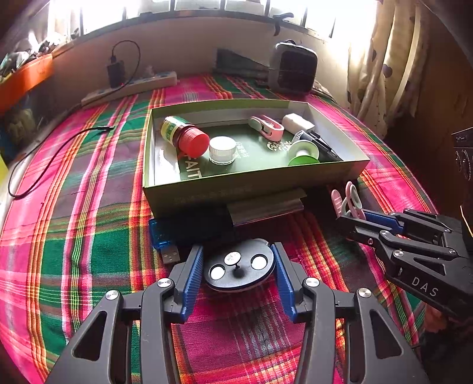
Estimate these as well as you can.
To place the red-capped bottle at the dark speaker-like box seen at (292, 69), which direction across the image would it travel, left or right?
Right

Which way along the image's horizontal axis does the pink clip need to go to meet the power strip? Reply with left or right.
Left

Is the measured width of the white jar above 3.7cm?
No

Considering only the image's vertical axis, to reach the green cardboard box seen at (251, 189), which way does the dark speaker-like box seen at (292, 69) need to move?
Down

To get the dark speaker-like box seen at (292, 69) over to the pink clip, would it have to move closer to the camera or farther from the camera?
Closer

